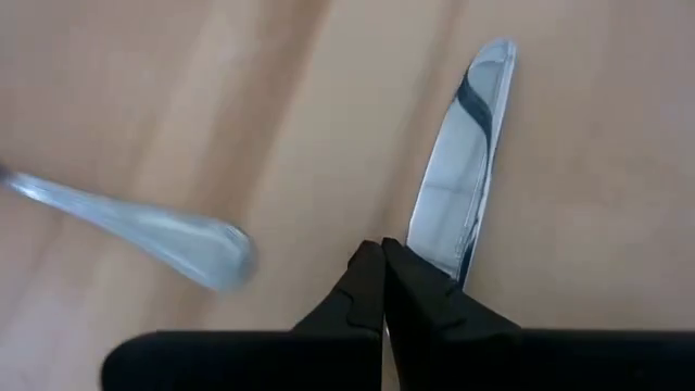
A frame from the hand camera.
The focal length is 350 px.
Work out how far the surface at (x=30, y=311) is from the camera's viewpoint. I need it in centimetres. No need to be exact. 13
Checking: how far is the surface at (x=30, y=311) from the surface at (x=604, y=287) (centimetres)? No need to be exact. 20
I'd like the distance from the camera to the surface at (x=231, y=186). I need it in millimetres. 123
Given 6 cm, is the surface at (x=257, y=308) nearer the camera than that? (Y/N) N
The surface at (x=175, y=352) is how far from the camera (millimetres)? 34
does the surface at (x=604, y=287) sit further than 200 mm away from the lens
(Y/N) N
